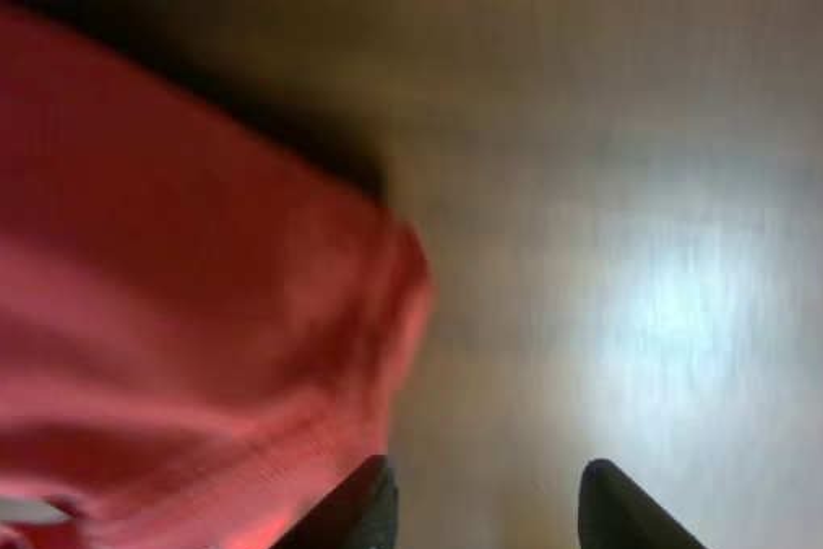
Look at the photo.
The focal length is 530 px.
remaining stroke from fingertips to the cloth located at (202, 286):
2.0 inches
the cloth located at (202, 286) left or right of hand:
left
